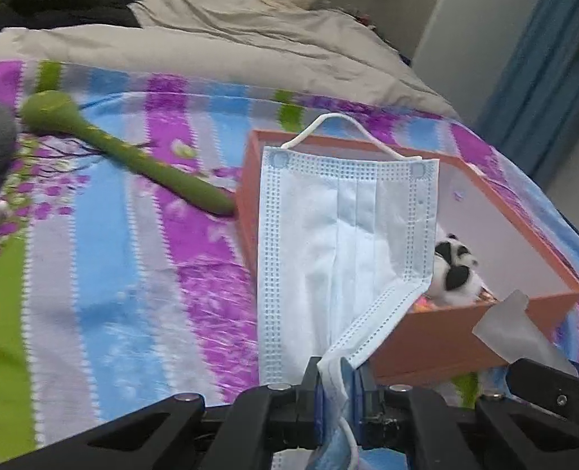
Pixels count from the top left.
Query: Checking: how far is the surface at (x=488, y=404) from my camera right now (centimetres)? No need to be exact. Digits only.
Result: 8
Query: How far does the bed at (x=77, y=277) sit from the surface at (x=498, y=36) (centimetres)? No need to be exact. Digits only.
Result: 247
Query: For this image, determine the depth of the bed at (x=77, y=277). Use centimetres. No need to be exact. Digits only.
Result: 41
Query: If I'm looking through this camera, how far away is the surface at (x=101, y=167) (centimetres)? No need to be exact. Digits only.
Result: 58
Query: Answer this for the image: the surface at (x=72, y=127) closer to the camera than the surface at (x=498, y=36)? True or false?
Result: True.
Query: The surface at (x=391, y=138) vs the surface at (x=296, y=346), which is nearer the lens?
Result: surface at (x=296, y=346)
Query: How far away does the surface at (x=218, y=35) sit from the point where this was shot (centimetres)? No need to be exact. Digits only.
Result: 102
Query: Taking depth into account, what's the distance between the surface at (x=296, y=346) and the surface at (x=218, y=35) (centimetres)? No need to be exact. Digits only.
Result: 105
